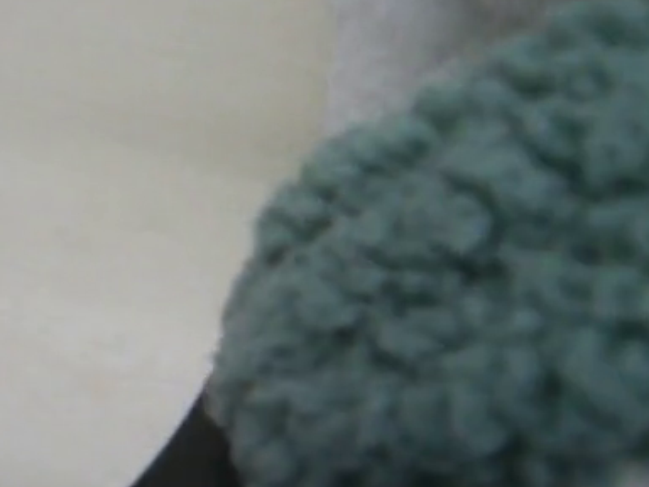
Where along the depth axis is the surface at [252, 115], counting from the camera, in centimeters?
21.8 cm
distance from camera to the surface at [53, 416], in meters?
0.195 m
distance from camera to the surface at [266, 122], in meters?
0.217 m
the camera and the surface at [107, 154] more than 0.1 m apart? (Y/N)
Y
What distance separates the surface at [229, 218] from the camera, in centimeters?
20.8 cm
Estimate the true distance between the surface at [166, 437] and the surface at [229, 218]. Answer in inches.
2.2 in
